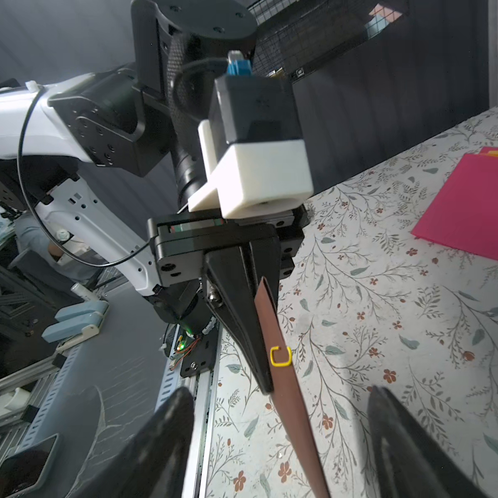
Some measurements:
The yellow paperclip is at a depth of 0.137m.
